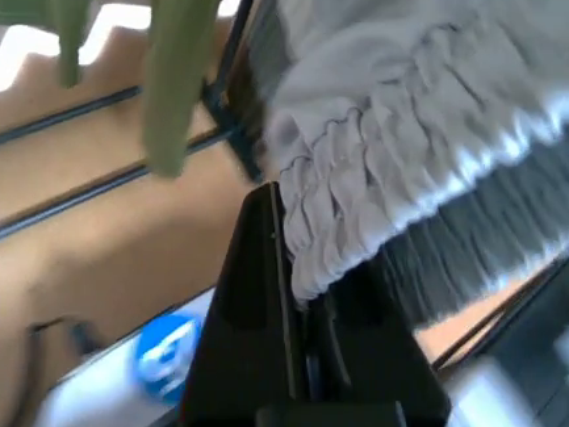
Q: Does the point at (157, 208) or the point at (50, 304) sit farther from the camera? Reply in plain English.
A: It would be the point at (157, 208).
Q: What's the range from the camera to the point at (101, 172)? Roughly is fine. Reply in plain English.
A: It's about 31 in away.
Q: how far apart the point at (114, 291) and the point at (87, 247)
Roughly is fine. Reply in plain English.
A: Estimated: 4 in.
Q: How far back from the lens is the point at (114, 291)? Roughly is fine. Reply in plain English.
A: Around 29 in.
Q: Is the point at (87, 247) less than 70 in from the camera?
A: yes
